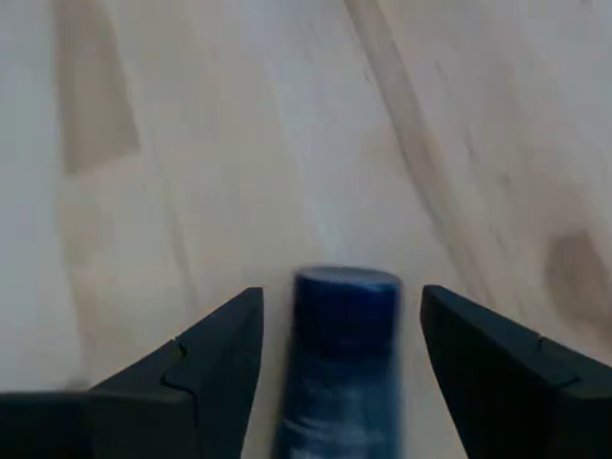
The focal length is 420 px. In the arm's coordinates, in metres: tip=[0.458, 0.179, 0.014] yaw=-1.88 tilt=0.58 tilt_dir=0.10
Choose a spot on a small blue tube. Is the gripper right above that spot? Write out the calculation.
Small blue tube: pixel (339, 344)
Where the gripper would land: (350, 299)
Error right in the picture ≈ -0.003 m
Error up in the picture ≈ -0.011 m
Picture right, in the arm's axes = (cos(yaw), sin(yaw)) = (cos(-1.88), sin(-1.88)) = (-0.304, -0.953)
Picture up, in the arm's axes = (-sin(yaw), cos(yaw)) = (0.953, -0.304)
Move = error right × picture right + error up × picture up = -0.003 × (-0.304, -0.953) + (-0.011) × (0.953, -0.304) = (-0.010, 0.006) m
Target = tip + move = (0.458, 0.179) + (-0.010, 0.006) = (0.448, 0.185) m
Distance to move = √((-0.010)² + 0.006²) = 0.012 m
Lined up (within 0.02 m)? 0.012 < 0.02, so yes
